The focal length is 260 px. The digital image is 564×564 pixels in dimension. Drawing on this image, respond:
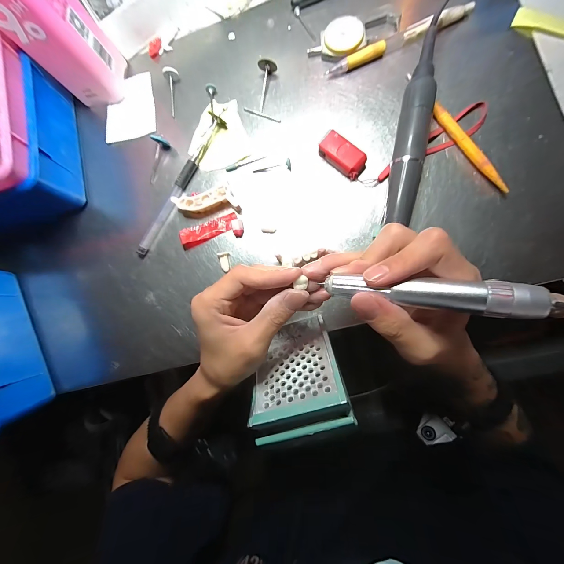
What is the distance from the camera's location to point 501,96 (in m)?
0.24

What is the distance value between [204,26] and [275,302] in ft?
1.12

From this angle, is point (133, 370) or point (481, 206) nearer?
point (481, 206)

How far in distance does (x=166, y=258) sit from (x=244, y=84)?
0.21m

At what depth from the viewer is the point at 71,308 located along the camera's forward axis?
30.0 centimetres

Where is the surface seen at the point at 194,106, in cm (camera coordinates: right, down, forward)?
(-9.7, -19.6, 28.5)

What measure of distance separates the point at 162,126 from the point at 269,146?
0.426ft

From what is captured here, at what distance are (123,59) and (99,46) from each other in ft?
0.12

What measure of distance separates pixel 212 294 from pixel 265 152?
0.17 meters

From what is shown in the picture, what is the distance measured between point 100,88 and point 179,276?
230 millimetres

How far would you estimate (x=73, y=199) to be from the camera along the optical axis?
27.8 cm

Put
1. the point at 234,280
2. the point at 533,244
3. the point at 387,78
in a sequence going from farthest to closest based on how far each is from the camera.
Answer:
the point at 387,78 > the point at 533,244 > the point at 234,280

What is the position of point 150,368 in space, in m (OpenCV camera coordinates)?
(-0.141, 0.093, 0.274)

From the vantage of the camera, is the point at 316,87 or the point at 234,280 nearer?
the point at 234,280

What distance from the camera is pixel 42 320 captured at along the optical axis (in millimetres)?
299

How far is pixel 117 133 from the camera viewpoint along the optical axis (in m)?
0.30

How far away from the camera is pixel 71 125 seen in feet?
0.97

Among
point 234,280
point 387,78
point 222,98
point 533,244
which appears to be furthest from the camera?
point 222,98

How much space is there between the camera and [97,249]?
29.2 cm

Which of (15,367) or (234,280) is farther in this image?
(15,367)

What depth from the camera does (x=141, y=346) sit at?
0.915 ft

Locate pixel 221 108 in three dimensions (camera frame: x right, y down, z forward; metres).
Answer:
(-0.065, -0.186, 0.275)

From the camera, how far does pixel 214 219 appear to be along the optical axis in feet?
0.88
